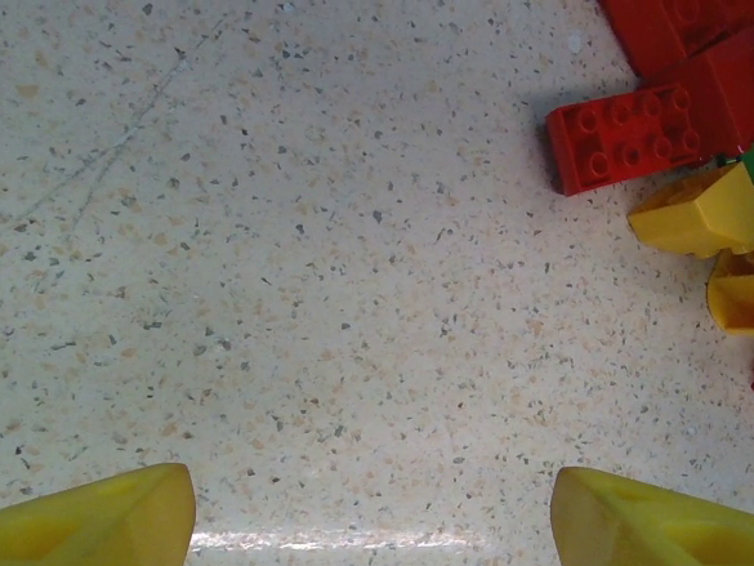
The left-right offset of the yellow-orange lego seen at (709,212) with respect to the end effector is 12.5 centimetres to the right.
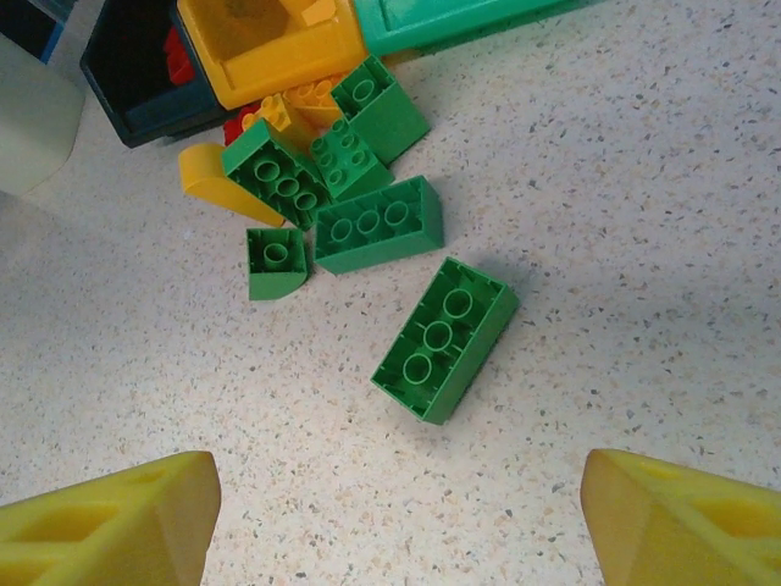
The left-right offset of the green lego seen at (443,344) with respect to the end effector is 2.1 centimetres to the right.
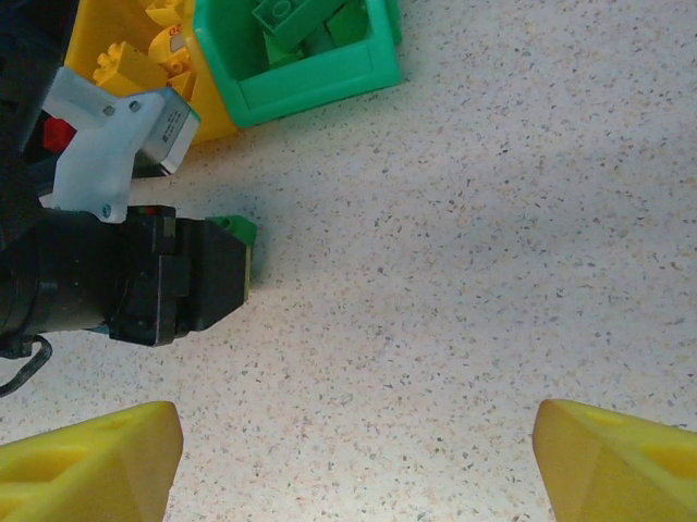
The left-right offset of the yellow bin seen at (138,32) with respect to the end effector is 19.1 centimetres to the left.
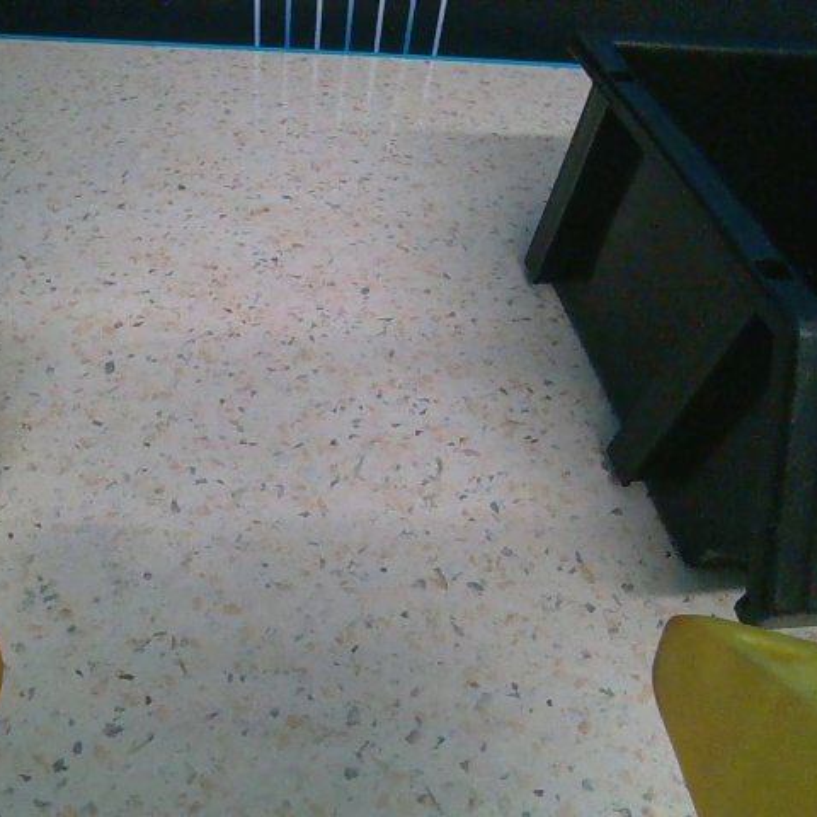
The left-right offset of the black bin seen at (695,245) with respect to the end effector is 9.4 centimetres to the right.
